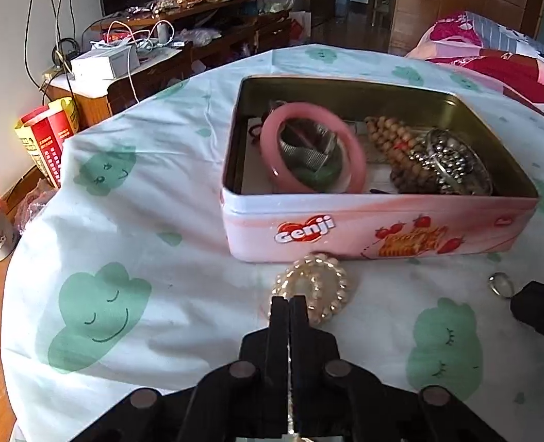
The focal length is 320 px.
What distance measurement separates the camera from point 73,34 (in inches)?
38.18

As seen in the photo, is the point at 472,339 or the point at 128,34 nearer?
the point at 472,339

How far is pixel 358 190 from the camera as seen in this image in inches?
8.12

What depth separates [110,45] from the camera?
3.088ft

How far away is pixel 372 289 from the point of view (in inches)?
6.24

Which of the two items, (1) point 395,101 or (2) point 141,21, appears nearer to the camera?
(1) point 395,101

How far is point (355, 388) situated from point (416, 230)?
10.9 cm

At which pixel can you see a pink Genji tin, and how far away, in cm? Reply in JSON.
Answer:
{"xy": [383, 237], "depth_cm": 15.9}

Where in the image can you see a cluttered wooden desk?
(177, 38)

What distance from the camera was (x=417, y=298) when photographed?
0.154 m

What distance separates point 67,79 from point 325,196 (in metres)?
1.212

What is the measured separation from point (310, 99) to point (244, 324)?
0.196 m

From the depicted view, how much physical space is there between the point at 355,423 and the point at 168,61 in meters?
1.204

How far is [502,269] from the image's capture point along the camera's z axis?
16.3 centimetres

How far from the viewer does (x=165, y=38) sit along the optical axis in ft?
3.291

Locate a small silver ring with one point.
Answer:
[499,283]

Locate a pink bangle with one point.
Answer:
(311, 154)

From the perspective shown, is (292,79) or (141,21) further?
(141,21)

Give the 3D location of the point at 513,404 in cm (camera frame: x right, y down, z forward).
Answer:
(12.1, 9.4, 10.5)

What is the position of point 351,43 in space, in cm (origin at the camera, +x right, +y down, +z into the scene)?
(74.7, -169.9, 261.3)

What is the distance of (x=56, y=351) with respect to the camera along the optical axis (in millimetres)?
117

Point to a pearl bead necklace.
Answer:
(322, 289)
